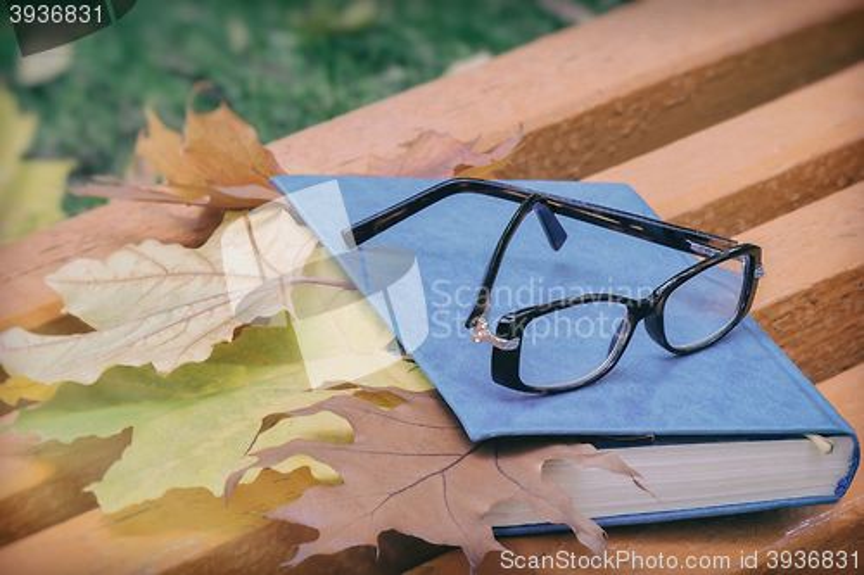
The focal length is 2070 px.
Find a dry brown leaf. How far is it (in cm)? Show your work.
Position in the image: (424, 480)
Edges: (234, 473), (638, 484)
Size in the image = √((638 − 234)² + (484 − 473)²) = 404 px
Real size ≈ 13.1 cm
Distance from the camera = focal length × real size / size in the image = 2070 × 13.1 / 404 = 67.1 cm
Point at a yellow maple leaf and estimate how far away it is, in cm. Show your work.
Position in the image: (197, 164)
Edges: (75, 190), (273, 157)
Size in the image = √((273 − 75)² + (190 − 157)²) = 201 px
Real size ≈ 7.9 cm
Distance from the camera = focal length × real size / size in the image = 2070 × 7.9 / 201 = 81.4 cm
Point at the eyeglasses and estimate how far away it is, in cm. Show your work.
Position in the image: (593, 316)
Edges: (344, 233), (749, 309)
Size in the image = √((749 − 344)² + (309 − 233)²) = 412 px
Real size ≈ 14.5 cm
Distance from the camera = focal length × real size / size in the image = 2070 × 14.5 / 412 = 72.9 cm
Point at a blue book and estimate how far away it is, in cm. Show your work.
Position in the image: (638, 404)
Edges: (280, 176), (835, 498)
Size in the image = √((835 − 280)² + (498 − 176)²) = 642 px
Real size ≈ 21.9 cm
Distance from the camera = focal length × real size / size in the image = 2070 × 21.9 / 642 = 70.6 cm
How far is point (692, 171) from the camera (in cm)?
87.4
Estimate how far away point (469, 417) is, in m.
0.677
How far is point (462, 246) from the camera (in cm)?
76.6
